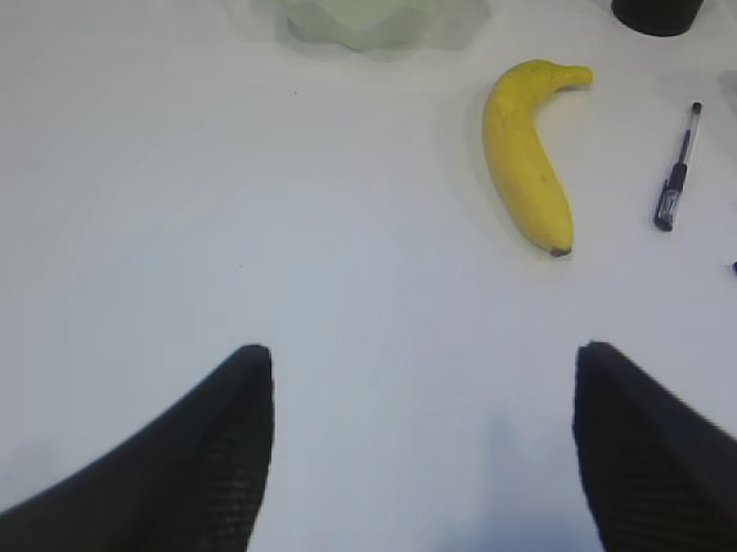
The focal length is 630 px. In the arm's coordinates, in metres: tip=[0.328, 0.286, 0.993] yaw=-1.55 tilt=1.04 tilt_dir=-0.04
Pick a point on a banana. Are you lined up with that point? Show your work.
Banana: at (526, 157)
Spot straight below the gripper: below the image
Gap right in the image ≈ 0.096 m
Gap up in the image ≈ 0.258 m
Image right, in the arm's axes = (cos(yaw), sin(yaw)) = (cos(-1.55), sin(-1.55)) = (0.021, -1.000)
Image up, in the arm's axes = (-sin(yaw), cos(yaw)) = (1.000, 0.021)
Move = gap right · image right + gap up · image up = 0.096 · (0.021, -1.000) + 0.258 · (1.000, 0.021) = (0.260, -0.091) m
Goal = tip + move = (0.328, 0.286) + (0.260, -0.091) = (0.588, 0.195) m
Distance to move = √(0.260² + (-0.091)²) = 0.275 m
Lined up (within 0.02 m)? 0.275 ≥ 0.02, so no
